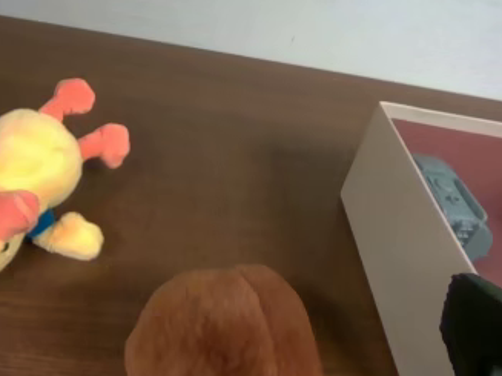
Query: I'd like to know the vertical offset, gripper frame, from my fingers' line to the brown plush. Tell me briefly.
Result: You need 8.5cm down.
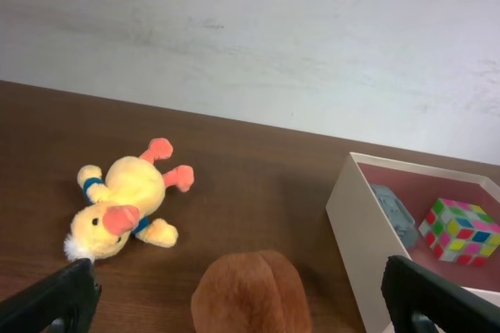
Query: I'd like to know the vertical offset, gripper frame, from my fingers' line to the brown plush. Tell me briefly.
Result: You need 8.4cm down.
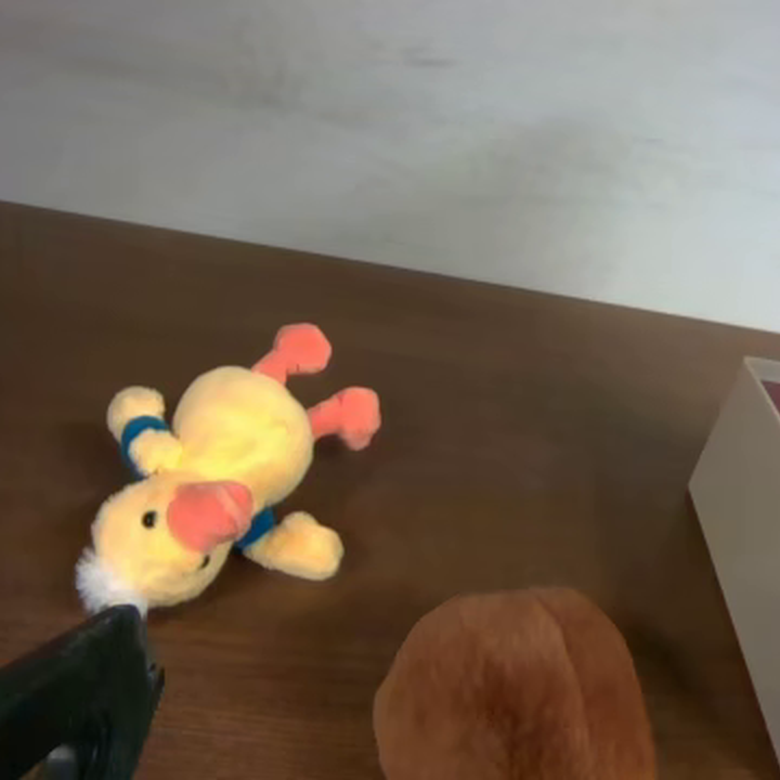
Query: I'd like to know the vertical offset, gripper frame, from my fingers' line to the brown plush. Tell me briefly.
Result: You need 8.4cm down.
